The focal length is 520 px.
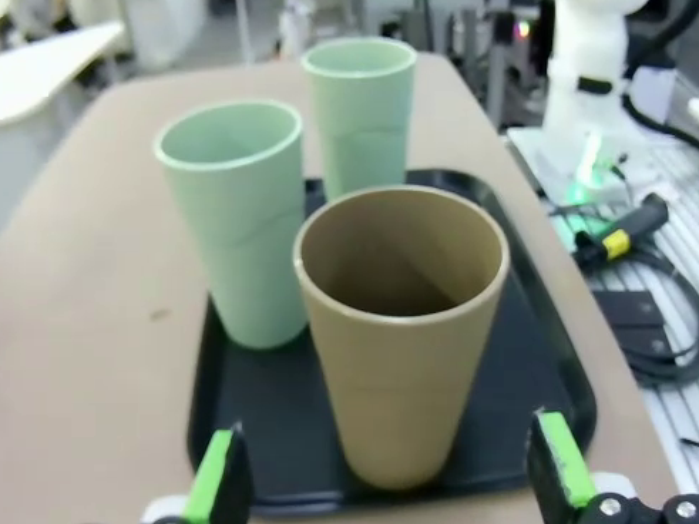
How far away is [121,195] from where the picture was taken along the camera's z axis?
0.550 metres

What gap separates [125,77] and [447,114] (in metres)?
3.472

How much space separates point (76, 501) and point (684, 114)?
3.105m

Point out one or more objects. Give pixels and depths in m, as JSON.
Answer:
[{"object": "tray", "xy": [535, 372], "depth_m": 0.346}, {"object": "brown cup", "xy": [400, 328], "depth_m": 0.180}]

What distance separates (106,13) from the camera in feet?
10.460

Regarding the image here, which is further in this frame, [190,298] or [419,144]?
[419,144]

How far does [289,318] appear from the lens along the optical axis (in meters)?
0.365

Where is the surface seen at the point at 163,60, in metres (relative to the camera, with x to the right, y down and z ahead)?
(-1.409, -1.529, 3.569)

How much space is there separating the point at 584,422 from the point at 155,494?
277 millimetres

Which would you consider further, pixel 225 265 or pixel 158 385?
pixel 158 385

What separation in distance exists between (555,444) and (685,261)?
0.671m

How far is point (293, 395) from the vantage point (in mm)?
344

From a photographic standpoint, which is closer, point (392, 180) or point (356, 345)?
point (356, 345)

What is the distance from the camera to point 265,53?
3.400 meters

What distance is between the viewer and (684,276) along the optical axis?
0.598m

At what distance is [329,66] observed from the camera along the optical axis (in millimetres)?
410

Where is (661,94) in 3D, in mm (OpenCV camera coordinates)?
(1356, -728, 1898)

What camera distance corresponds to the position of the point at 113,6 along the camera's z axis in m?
3.203
